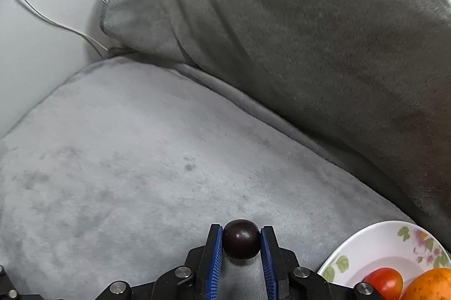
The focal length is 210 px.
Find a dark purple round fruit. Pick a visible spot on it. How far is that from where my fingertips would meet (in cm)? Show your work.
Where the fingertips would meet: pixel (240, 236), depth ≈ 12.9 cm
Dark purple round fruit: pixel (240, 243), depth ≈ 11.8 cm
Ahead = object depth − fingertip depth = 11.8 − 12.9 = -1.1 cm
Right of the fingertips ≈ 0.0 cm
Down from the fingertips ≈ 0.1 cm
Distance = √(ahead² + right² + down²) = √((-1.1)² + 0.0² + 0.1²) = 1.1 cm
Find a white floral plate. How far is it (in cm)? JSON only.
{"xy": [390, 247], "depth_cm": 12.6}
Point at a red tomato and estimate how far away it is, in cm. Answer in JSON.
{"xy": [388, 283], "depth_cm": 10.3}
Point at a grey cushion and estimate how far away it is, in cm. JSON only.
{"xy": [341, 63], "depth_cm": 12.5}
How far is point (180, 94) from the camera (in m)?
0.23
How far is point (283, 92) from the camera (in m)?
0.18
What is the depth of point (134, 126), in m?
0.20
